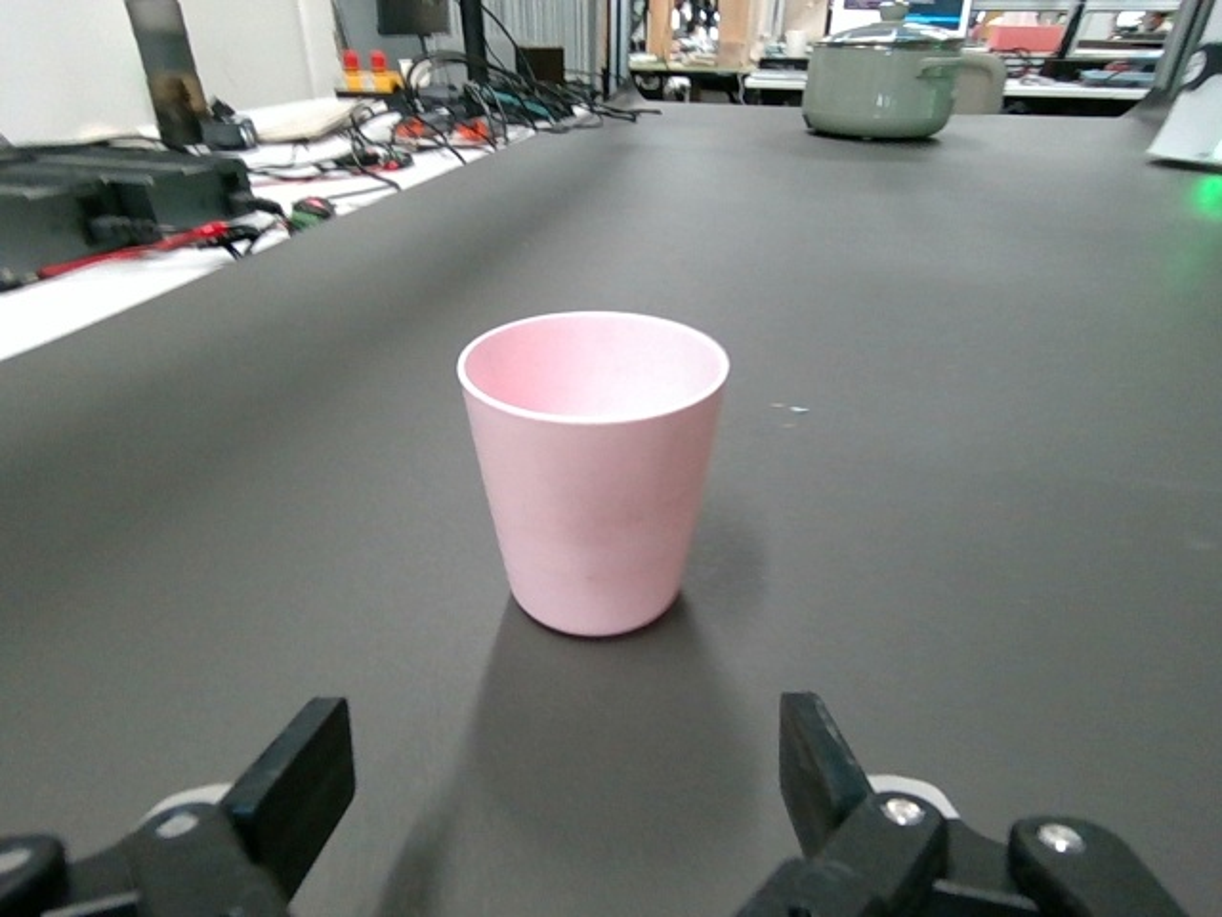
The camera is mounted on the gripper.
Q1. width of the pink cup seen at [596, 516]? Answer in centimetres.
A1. Maybe 6.6 cm.

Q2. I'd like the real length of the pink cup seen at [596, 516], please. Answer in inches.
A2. I'd put the pink cup seen at [596, 516] at 4.0 in.

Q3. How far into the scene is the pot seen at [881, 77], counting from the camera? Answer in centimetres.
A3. It's roughly 113.8 cm from the lens.

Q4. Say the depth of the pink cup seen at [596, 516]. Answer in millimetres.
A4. The depth is 197 mm.

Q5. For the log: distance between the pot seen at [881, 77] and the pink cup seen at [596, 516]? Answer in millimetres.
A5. Around 1199 mm.

